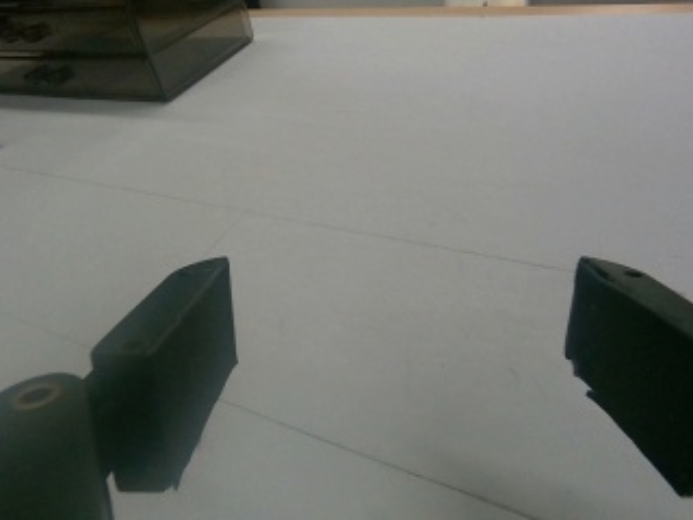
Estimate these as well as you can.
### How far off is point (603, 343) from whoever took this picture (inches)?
3.4 inches

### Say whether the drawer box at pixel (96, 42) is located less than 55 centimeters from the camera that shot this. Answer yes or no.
yes

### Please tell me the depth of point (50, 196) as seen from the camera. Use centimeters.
27.7 centimeters

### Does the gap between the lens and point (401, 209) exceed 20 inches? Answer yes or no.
no

